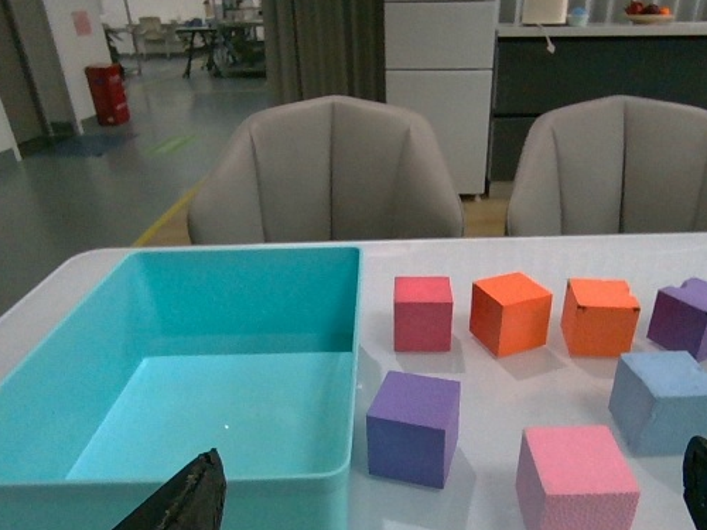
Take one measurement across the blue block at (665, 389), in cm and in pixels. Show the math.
Actual size ≈ 8.2 cm
Opposite edges: (665, 352), (665, 454)
Apparent size = 454 - 352 = 102 px
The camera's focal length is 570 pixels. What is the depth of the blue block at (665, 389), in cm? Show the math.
Depth = focal length * actual size / apparent size = 570 * 8.2 / 102 = 45.8 cm
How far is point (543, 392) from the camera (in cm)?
52.7
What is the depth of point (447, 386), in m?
0.429
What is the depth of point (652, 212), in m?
1.025
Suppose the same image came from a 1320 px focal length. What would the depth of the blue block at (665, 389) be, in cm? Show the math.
Depth = focal length * actual size / apparent size = 1320 * 8.2 / 102 = 106.1 cm
